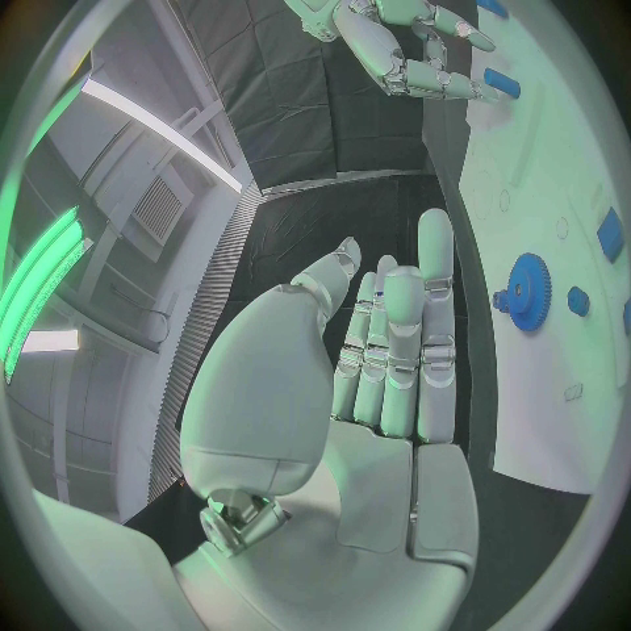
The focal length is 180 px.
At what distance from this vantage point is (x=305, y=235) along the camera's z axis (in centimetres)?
101.3

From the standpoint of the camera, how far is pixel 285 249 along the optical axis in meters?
1.040

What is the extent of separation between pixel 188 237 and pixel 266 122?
1434 millimetres

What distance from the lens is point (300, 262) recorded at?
97.4 cm

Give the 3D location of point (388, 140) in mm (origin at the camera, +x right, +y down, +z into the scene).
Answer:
(427, -867, 837)

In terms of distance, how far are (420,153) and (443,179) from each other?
821 millimetres

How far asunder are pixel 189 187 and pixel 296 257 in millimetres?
1751

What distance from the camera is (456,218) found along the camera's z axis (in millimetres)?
295

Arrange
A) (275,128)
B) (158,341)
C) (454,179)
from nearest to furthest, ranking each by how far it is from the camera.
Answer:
(454,179) < (275,128) < (158,341)

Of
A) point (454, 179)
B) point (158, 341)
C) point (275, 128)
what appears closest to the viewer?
point (454, 179)

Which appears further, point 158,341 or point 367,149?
point 158,341

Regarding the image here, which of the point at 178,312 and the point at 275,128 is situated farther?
the point at 178,312

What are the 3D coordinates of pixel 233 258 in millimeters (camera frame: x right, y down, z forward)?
(-669, -370, 1277)

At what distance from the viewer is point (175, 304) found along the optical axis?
148.9 cm

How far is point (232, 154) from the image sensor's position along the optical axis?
5.621 ft

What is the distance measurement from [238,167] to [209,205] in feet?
1.620

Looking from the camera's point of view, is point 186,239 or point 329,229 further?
point 186,239

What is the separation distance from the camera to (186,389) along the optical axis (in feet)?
3.917

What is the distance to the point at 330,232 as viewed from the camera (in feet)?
3.147

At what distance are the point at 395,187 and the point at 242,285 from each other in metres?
1.087

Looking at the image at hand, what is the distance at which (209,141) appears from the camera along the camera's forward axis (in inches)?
59.44

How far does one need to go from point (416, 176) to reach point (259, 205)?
115.4 cm

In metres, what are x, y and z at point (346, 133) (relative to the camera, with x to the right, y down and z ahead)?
(0.168, -0.889, 0.854)
